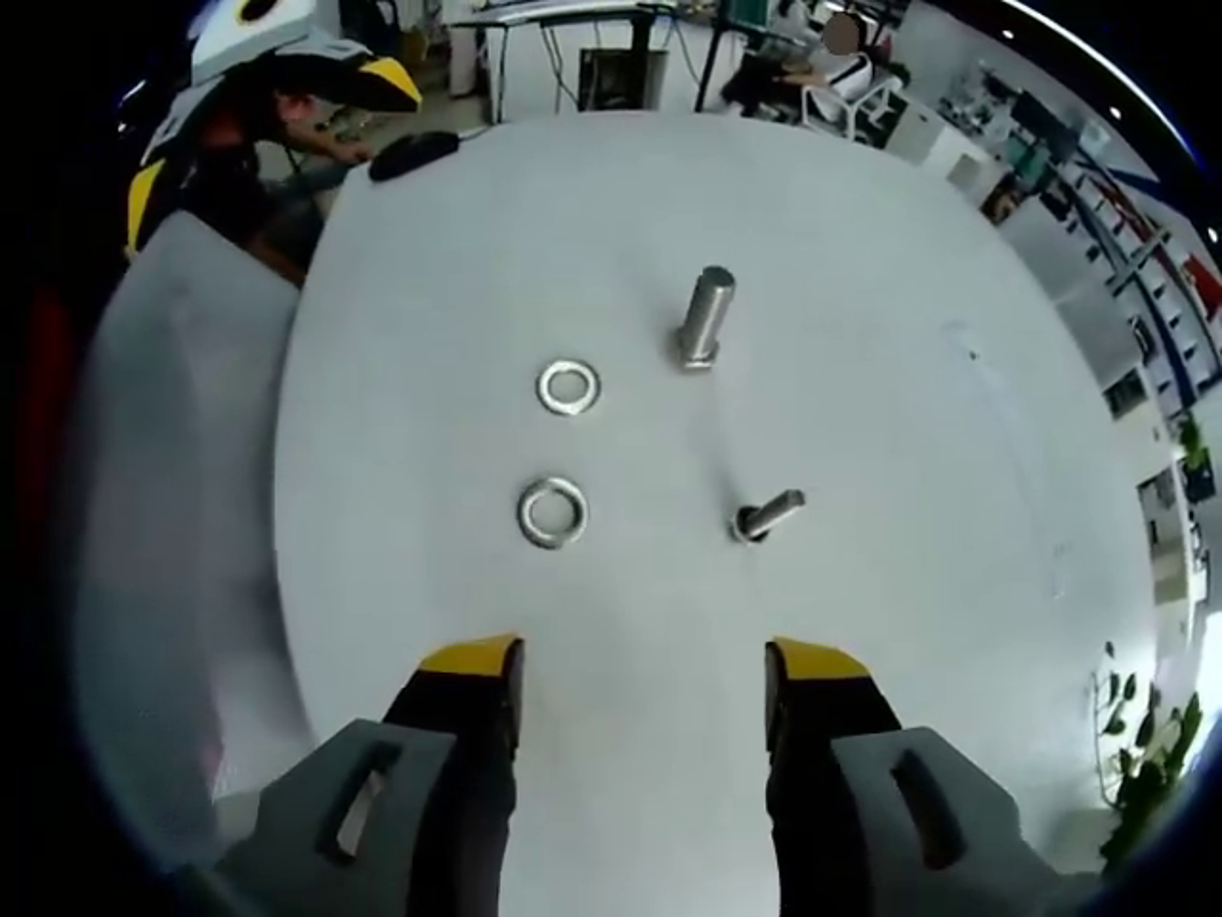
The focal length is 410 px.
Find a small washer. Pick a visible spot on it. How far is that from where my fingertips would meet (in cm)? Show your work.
Where the fingertips would meet: at (639, 652), depth ≈ 12.5 cm
Small washer: at (554, 486), depth ≈ 19.8 cm
Forward = object depth - fingertip depth = 19.8 - 12.5 = 7.3 cm
Right of the fingertips ≈ -4.0 cm
Down from the fingertips ≈ -5.2 cm
Straight-line distance = sqrt(forward^2 + right^2 + down^2) = sqrt(7.3^2 + (-4.0)^2 + (-5.2)^2) = 9.8 cm
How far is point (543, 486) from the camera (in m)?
0.20
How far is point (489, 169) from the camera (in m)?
0.31
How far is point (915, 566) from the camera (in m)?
0.20
